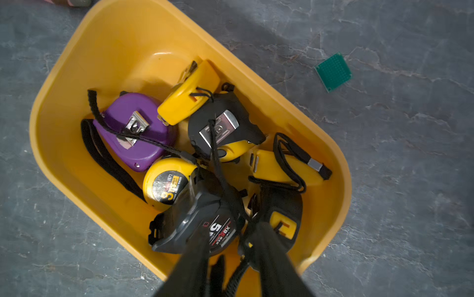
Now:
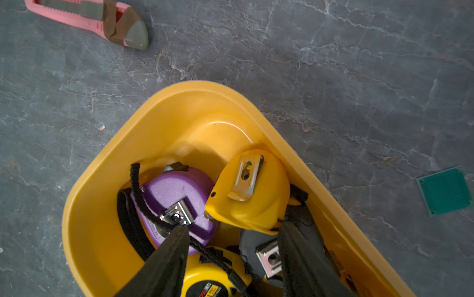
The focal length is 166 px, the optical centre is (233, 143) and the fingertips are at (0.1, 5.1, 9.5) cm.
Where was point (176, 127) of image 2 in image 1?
[123, 55]
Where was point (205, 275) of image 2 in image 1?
[166, 167]
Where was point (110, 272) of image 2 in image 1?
[81, 179]
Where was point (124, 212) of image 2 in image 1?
[89, 138]
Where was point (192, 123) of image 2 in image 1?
[139, 57]
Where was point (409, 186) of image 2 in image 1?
[311, 74]
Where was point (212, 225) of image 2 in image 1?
[167, 128]
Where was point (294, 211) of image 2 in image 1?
[222, 95]
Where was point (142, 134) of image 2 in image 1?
[91, 53]
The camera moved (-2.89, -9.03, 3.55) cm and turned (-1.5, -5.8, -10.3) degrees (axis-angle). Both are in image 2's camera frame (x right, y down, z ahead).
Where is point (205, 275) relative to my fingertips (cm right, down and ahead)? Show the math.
Same point in image 1: (166, 167)
Lens distortion: small
Corrected for the turn = (166, 167) rotated by (1.5, 5.8, 10.3) degrees = (182, 151)
Shift in y = 151 - 275 = -124 px
Pixels from centre = 151 - 143 = 8 px
Depth = (focal length * move down - pixels from centre * move ahead) / shift = (166 * (-9.03) - 8 * 3.55) / (-124) = (-1498.98 - 28.4) / (-124) = -1527.38 / (-124) = 12.3 cm
Right of the camera ≈ -2.1 cm
Down from the camera ≈ 9.1 cm
From the fingertips = (right, down, depth) - fingertips = (-2.1, 9.1, 12.3) - (0.1, 5.1, 9.5) = (-2.2, 4.0, 2.8) cm
Between the fingers? no
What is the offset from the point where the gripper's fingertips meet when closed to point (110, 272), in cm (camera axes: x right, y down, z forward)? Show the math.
Same point in image 1: (81, 179)
Lens distortion: small
Corrected for the turn = (81, 179) rotated by (1.5, 5.8, 10.3) degrees = (107, 148)
Shift in y = 148 - 272 = -124 px
Pixels from centre = 148 - 143 = 5 px
Depth = (focal length * move down - pixels from centre * move ahead) / shift = (166 * (-9.03) - 5 * 3.55) / (-124) = (-1498.98 - 17.75) / (-124) = -1516.73 / (-124) = 12.2 cm
Right of the camera ≈ -9.0 cm
Down from the camera ≈ 8.8 cm
From the fingertips = (right, down, depth) - fingertips = (-9.0, 8.8, 12.2) - (0.1, 5.1, 9.5) = (-9.1, 3.7, 2.7) cm
Between the fingers? no
